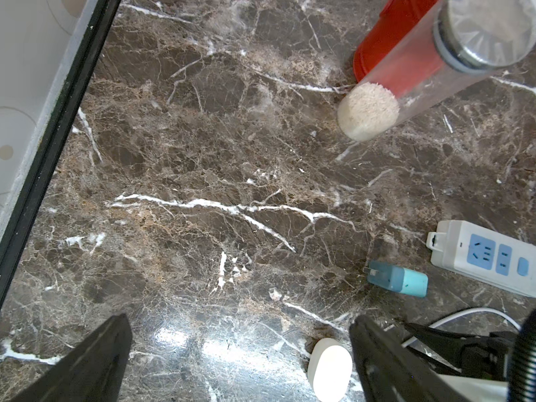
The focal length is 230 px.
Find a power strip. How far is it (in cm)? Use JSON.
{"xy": [489, 257], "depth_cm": 27.4}
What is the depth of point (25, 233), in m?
0.272
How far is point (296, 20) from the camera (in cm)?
31.3
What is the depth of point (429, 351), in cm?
28.9
